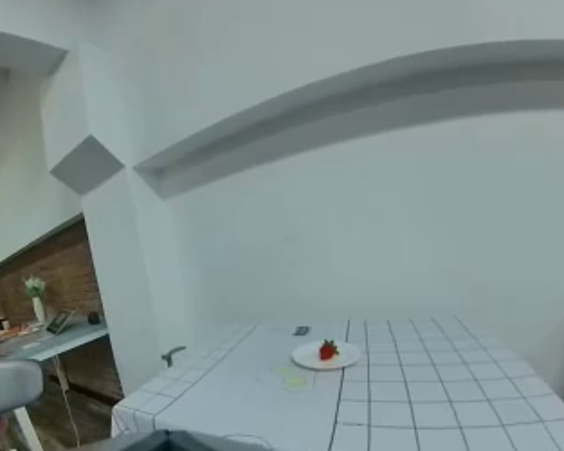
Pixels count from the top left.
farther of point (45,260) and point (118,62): Point (45,260)
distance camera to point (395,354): 598 mm
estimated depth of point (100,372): 1381 mm
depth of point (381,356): 593 mm
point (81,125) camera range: 924 mm
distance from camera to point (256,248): 1059 mm
